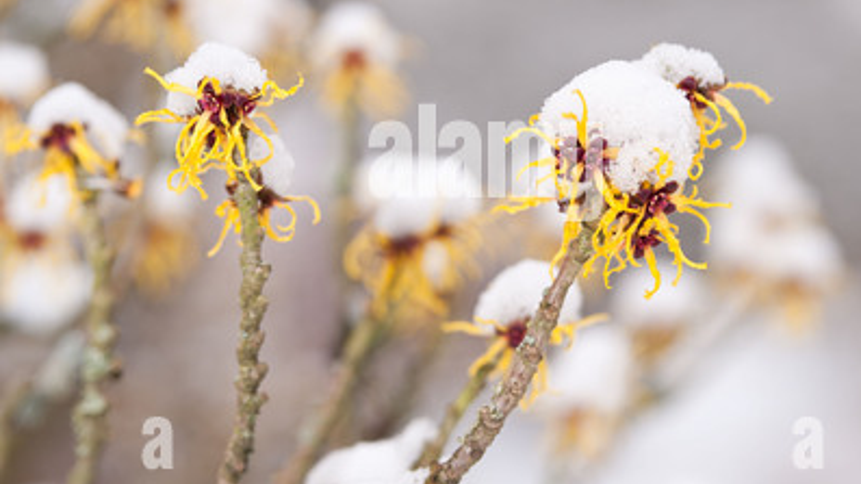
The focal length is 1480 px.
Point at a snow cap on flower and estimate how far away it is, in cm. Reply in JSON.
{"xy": [627, 122], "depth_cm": 22.1}
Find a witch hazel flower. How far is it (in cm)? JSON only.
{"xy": [619, 166], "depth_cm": 22.2}
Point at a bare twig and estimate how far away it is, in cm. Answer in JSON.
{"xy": [248, 341], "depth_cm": 23.6}
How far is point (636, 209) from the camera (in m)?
0.223
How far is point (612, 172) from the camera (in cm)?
22.2
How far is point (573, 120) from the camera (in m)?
0.227
